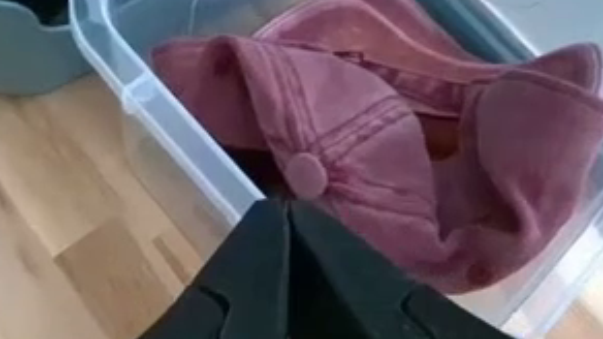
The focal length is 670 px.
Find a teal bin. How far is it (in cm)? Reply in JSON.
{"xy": [13, 56], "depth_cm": 31.1}
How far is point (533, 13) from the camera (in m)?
0.382
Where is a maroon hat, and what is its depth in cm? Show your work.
Location: (366, 139)
Endpoints: (152, 58), (581, 188)
Span in the image = √((581 − 152)² + (188 − 58)²) = 448 px
Actual span ≈ 16.7 cm
Depth = focal length × actual span / span in the image = 670 × 16.7 / 448 = 25.0 cm
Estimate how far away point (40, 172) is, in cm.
34.6
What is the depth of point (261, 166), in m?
0.263
